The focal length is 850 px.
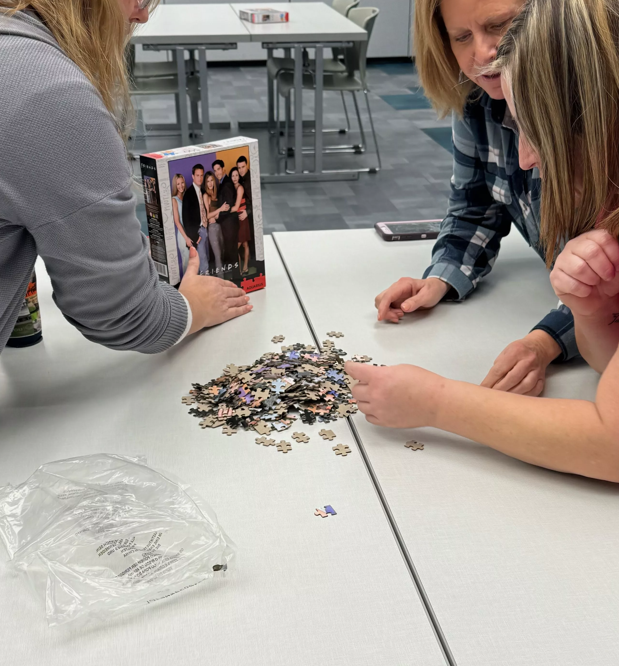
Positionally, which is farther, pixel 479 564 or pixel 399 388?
pixel 399 388

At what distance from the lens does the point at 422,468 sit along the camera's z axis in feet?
3.93

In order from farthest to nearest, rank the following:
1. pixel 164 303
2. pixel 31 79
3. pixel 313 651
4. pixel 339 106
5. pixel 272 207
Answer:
pixel 339 106, pixel 272 207, pixel 164 303, pixel 31 79, pixel 313 651

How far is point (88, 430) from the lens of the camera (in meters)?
1.29

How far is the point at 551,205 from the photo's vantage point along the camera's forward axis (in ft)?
3.94

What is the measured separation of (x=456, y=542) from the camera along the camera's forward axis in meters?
1.05

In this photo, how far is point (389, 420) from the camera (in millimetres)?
1253

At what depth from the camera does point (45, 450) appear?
4.09 feet

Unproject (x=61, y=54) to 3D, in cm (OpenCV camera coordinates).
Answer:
(-34, -38, 115)

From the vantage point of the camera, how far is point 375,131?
243 inches

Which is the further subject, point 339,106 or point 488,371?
point 339,106

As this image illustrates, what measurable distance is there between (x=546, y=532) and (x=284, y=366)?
54cm

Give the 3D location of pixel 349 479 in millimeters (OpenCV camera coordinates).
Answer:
(55, 201, 1177)

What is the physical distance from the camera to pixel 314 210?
4.83 metres

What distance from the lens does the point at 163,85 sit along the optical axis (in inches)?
225

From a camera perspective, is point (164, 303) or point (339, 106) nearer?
point (164, 303)

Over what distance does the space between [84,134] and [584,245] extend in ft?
2.31

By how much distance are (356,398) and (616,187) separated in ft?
1.56

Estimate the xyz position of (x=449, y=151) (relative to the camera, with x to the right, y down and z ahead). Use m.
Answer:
(0.97, -1.26, 5.88)

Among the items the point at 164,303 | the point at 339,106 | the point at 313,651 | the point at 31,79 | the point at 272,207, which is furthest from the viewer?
the point at 339,106

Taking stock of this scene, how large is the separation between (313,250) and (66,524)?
1093 millimetres

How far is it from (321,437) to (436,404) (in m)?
0.18

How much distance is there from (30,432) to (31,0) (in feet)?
2.05
